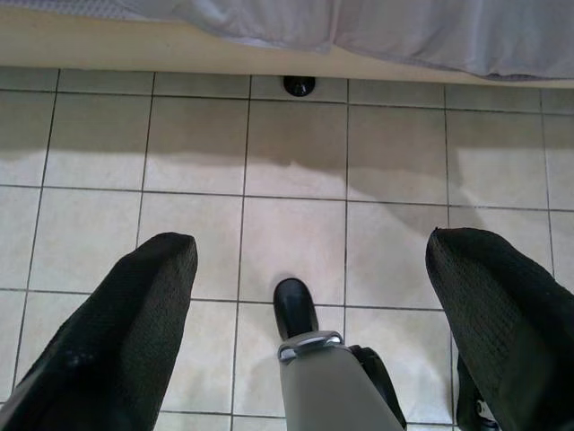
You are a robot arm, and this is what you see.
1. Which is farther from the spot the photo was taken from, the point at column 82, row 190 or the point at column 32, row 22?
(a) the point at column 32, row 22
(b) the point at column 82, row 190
b
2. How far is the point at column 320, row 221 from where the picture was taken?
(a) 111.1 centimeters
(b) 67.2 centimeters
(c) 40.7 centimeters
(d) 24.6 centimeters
b
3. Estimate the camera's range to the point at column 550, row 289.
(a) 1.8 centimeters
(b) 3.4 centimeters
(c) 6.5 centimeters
c
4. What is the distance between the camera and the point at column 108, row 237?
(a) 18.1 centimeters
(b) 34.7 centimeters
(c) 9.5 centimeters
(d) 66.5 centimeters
d
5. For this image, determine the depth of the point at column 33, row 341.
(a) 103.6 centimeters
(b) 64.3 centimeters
b
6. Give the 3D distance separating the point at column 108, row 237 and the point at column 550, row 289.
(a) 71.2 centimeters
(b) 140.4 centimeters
a
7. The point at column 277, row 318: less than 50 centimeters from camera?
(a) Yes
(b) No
b
